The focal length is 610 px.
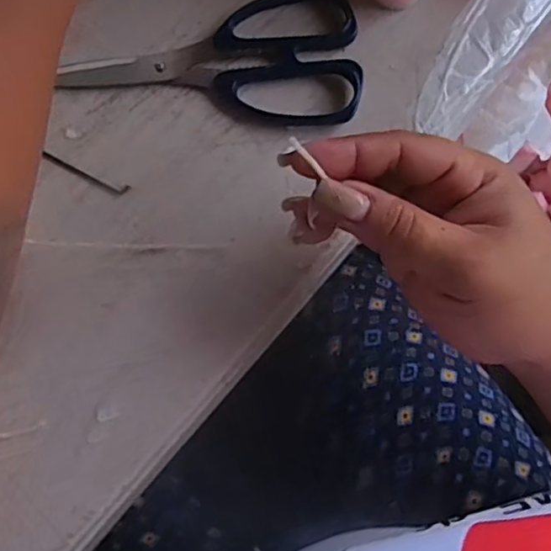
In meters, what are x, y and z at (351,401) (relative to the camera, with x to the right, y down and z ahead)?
(0.054, 0.089, 0.440)

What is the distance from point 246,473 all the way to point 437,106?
31.7 centimetres

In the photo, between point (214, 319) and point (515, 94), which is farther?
point (515, 94)

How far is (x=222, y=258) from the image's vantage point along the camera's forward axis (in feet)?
0.999

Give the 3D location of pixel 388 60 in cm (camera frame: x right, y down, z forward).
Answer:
(6.2, -11.7, 32.0)

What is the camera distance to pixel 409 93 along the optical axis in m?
0.316

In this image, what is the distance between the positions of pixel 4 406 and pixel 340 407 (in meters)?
0.231

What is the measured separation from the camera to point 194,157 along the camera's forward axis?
312 millimetres

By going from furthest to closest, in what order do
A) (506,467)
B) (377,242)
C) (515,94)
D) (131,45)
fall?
(515,94) → (506,467) → (131,45) → (377,242)

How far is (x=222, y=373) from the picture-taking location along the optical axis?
298 mm

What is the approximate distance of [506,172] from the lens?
22.6 centimetres

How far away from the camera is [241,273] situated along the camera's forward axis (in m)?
0.303

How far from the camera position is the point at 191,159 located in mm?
312

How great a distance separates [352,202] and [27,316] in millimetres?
173

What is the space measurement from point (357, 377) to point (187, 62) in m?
0.249

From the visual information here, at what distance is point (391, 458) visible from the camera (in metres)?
0.409

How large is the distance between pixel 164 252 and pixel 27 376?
0.086 meters

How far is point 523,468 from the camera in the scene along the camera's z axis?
1.308 ft

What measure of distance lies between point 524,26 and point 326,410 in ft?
0.939

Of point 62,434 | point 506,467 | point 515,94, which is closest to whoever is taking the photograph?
point 62,434

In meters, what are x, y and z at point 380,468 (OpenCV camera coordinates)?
(0.069, 0.126, 0.407)

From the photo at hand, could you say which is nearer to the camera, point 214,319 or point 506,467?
point 214,319
